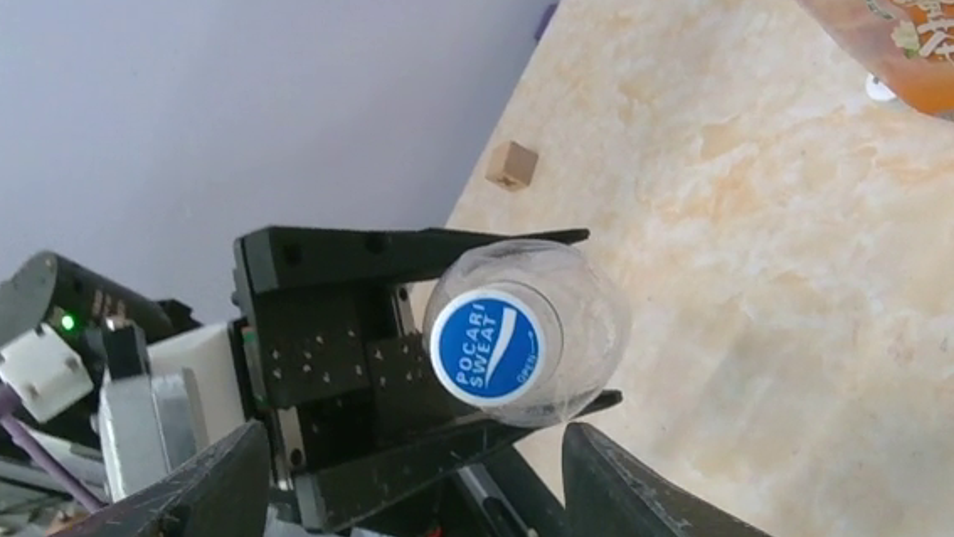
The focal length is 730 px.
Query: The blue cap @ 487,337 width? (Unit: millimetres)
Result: 28 millimetres
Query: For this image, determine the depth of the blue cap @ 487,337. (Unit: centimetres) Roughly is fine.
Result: 18 centimetres
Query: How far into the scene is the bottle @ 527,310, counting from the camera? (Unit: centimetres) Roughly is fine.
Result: 17 centimetres
